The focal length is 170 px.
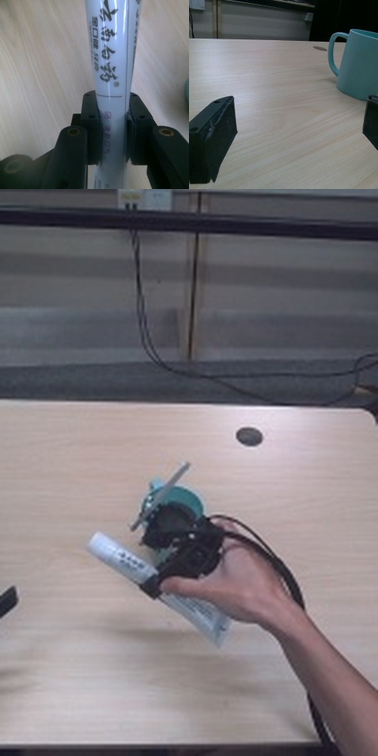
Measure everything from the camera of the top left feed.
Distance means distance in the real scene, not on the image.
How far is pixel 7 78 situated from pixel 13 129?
0.069 meters

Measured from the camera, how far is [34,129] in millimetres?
213

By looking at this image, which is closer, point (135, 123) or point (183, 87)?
point (135, 123)

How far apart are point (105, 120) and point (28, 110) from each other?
164 millimetres

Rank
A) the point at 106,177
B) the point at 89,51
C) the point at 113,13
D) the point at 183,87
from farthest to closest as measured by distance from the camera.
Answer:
1. the point at 89,51
2. the point at 183,87
3. the point at 106,177
4. the point at 113,13

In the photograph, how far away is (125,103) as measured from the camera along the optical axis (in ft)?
0.254

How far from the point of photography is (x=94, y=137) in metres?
0.077

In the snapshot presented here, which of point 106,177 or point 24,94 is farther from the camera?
point 24,94

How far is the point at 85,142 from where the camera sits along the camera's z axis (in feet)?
0.208

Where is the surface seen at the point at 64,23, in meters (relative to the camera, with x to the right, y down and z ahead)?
(-0.041, -0.096, 0.231)

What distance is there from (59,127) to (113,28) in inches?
6.60

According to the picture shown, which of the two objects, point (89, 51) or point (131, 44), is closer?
point (131, 44)

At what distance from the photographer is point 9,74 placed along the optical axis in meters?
0.230

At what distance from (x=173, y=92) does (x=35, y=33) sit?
0.636 ft

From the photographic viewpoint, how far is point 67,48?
22.4 cm

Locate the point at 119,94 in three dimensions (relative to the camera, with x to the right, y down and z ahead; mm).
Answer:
(11, 0, 74)

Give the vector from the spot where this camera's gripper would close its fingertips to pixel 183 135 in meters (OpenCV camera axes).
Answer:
(0.089, 0.038, 0.074)

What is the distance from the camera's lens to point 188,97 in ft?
0.606

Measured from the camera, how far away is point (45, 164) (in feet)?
0.201

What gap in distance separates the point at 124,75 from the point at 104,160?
1.74 inches

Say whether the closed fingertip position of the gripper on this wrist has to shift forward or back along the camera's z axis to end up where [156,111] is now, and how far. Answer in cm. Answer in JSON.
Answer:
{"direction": "forward", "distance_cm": 8.2}

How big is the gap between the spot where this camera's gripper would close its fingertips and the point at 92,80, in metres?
0.103

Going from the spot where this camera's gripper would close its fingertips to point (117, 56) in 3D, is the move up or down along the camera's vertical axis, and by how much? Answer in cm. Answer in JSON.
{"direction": "up", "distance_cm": 2.1}

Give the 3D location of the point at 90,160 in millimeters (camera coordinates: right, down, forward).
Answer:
(-2, 31, 80)

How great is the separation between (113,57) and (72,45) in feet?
0.553

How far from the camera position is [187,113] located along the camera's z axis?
7.45 inches

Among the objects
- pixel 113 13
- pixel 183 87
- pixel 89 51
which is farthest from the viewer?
pixel 89 51
